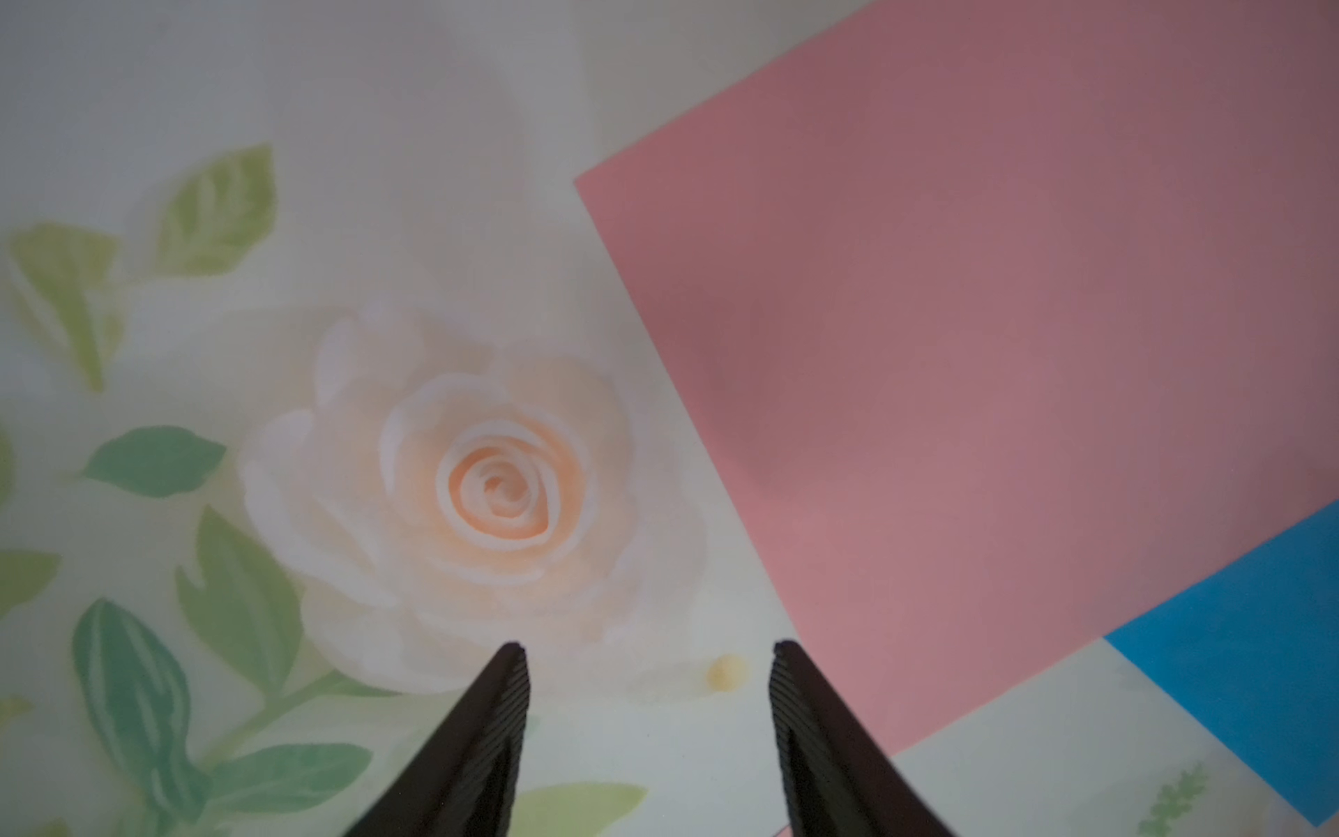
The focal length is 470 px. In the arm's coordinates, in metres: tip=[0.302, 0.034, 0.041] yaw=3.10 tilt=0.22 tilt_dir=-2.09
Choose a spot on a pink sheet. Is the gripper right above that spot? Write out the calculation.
Pink sheet: at (973, 254)
Where the gripper would land: (645, 580)
Offset right in the picture ≈ 0.082 m
Offset up in the picture ≈ 0.076 m
Picture right, in the arm's axes = (cos(yaw), sin(yaw)) = (cos(3.10), sin(3.10)) = (-0.999, 0.042)
Picture up, in the arm's axes = (-sin(yaw), cos(yaw)) = (-0.042, -0.999)
Move = offset right · picture right + offset up · picture up = 0.082 · (-0.999, 0.042) + 0.076 · (-0.042, -0.999) = (-0.085, -0.072) m
Target = tip + move = (0.302, 0.034) + (-0.085, -0.072) = (0.217, -0.038) m
Distance to move = √((-0.085)² + (-0.072)²) = 0.111 m
Lined up (within 0.02 m)? 0.111 ≥ 0.02, so no
